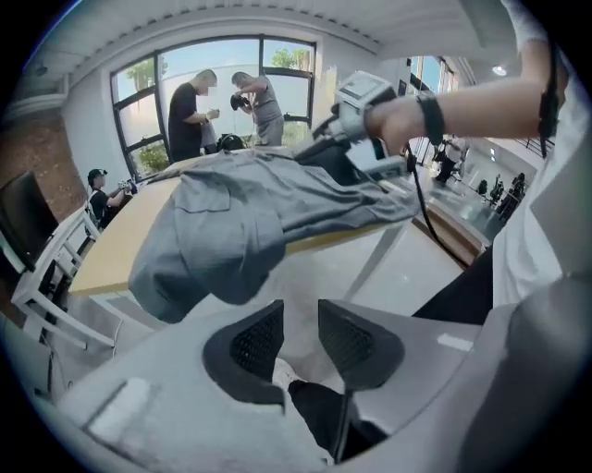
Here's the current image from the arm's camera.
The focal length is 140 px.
Taking the spot at (184, 147) as the closer one, how much farther is the spot at (232, 122) in inches? 34.9 in farther.
Taking the spot at (412, 279) as the closer one, how much farther is the spot at (268, 109) in inches? 7.6 in farther.
Taking the spot at (351, 131) as the closer one, how much farther is the spot at (310, 309) in inches? 28.1 in farther.
Find the distance between the spot at (301, 113) and the camera. I need it in inches. That's 81.7 in.
How far is the spot at (412, 279) to the spot at (232, 122) in inches? That's roughly 127.6 in.
